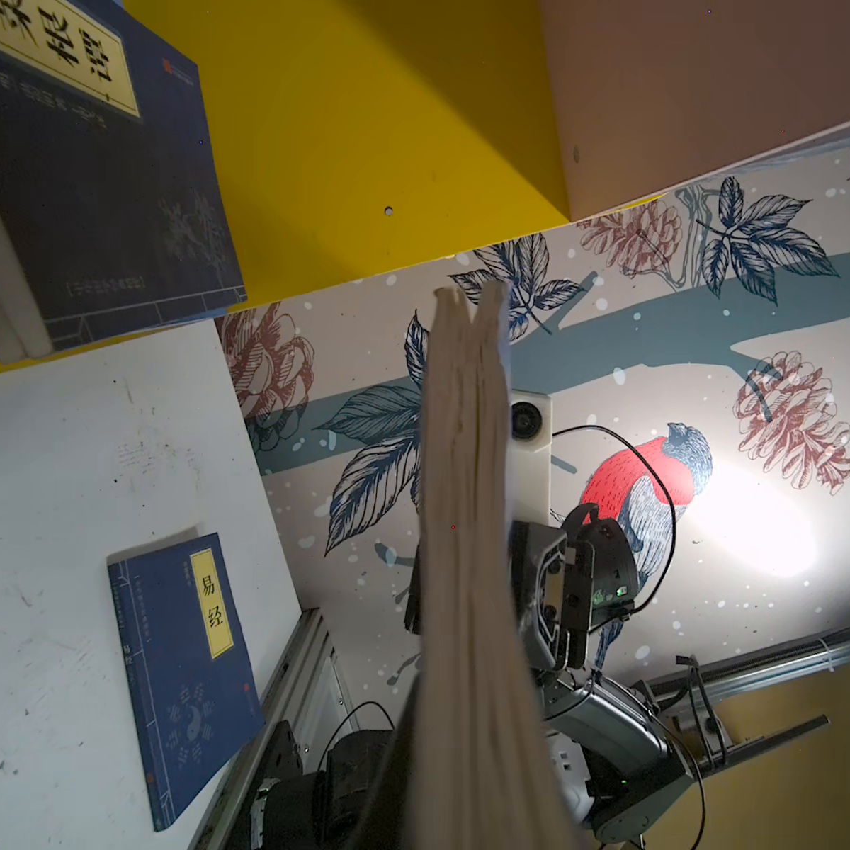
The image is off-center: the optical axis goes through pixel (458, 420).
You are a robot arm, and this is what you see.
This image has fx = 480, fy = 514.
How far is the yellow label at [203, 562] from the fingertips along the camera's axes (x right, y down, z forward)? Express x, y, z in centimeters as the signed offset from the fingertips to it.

(-24.5, 8.2, 36.6)

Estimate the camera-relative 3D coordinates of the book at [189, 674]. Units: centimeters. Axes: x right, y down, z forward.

(-22.8, 20.6, 40.6)

